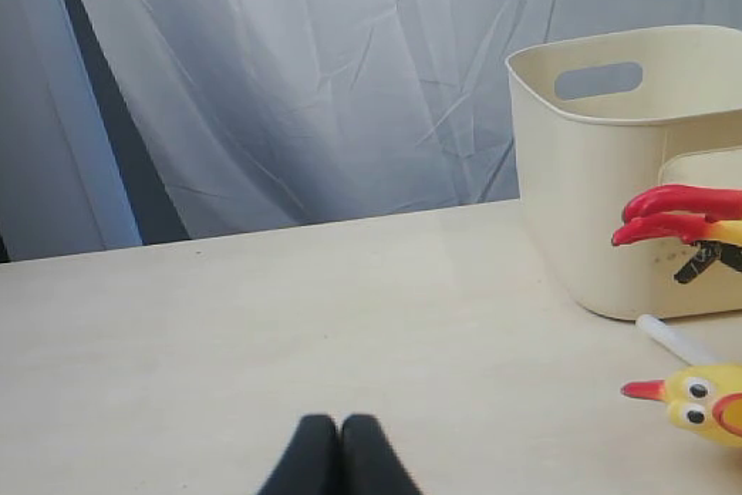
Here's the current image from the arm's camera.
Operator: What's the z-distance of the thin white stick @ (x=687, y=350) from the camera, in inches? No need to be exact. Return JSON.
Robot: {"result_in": 17}
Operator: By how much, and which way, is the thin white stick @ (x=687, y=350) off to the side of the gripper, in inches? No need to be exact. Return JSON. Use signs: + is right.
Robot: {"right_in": 9}
